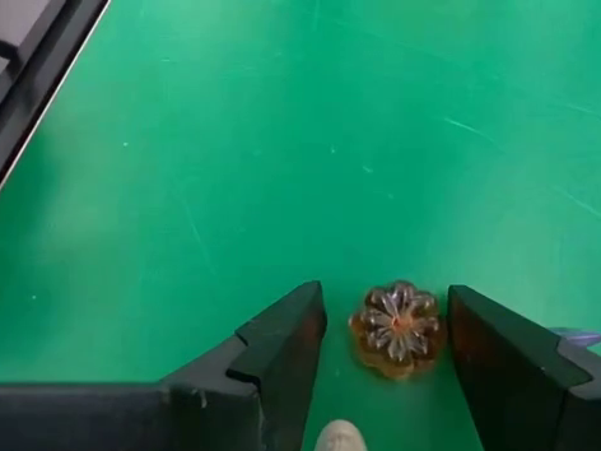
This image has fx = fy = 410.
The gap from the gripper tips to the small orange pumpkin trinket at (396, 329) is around 15 mm.
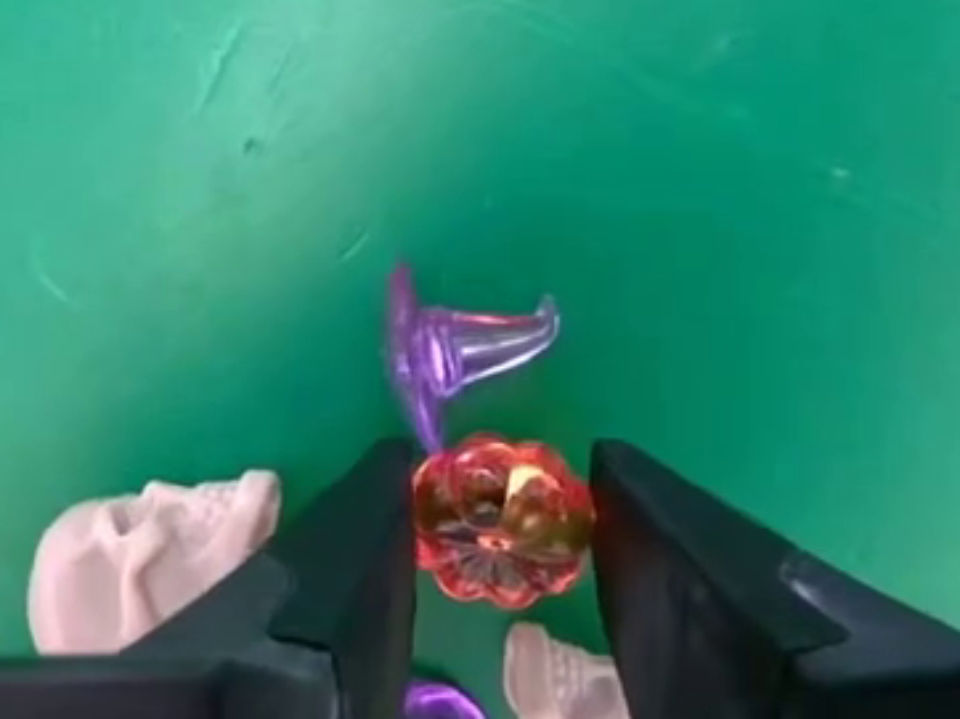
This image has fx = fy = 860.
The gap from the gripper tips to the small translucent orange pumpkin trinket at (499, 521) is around 12 mm.
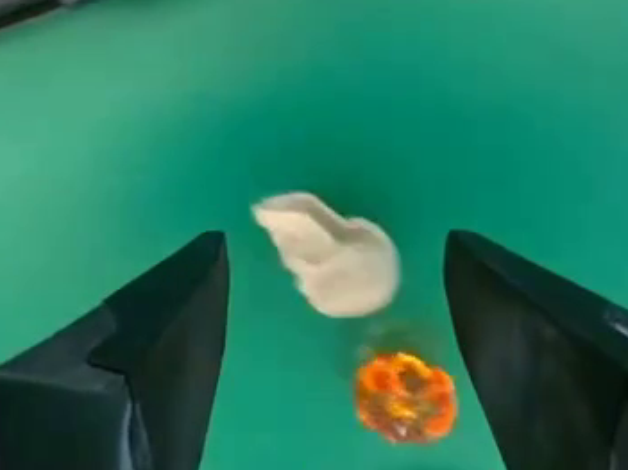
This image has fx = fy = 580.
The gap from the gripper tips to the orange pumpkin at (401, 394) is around 38 mm.
